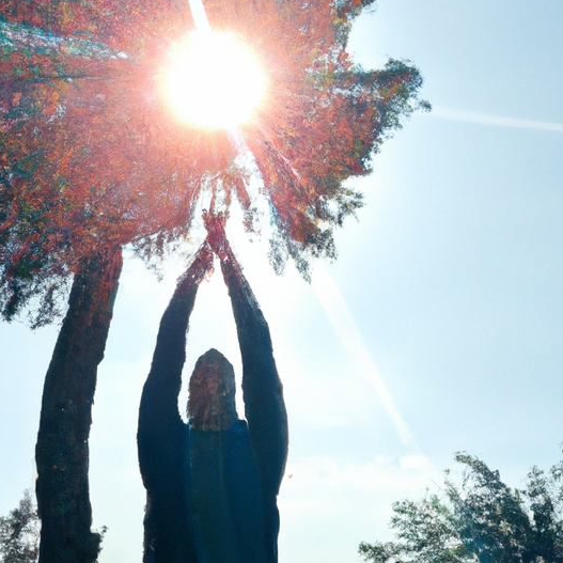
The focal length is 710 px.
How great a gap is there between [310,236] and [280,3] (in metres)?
2.55

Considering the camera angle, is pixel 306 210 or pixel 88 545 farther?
pixel 306 210

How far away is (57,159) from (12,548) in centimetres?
1946

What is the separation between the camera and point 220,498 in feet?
9.97

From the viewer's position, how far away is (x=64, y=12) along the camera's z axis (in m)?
6.71

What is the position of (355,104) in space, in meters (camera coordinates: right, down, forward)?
(0.76, -1.92, 7.98)

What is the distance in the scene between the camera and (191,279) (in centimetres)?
342

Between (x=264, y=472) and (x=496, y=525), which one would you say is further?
(x=496, y=525)

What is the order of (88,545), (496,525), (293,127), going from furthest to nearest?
(496,525)
(293,127)
(88,545)

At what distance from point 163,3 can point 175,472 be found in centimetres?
496

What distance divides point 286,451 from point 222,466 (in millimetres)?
310

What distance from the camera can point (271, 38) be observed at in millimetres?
6975

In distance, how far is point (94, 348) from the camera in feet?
20.3

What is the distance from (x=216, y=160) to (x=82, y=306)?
6.52 ft

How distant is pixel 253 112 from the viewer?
6605mm

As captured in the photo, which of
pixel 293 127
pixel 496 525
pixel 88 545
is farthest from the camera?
pixel 496 525

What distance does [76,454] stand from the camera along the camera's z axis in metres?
5.80

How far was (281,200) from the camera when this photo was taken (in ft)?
26.1

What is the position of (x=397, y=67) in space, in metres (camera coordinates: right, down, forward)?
(1.25, -2.38, 8.25)

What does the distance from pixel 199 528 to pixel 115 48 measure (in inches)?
195

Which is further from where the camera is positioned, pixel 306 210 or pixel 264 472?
pixel 306 210

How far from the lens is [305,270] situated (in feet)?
27.1

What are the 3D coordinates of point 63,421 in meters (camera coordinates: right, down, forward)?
(-1.86, 1.20, 5.86)
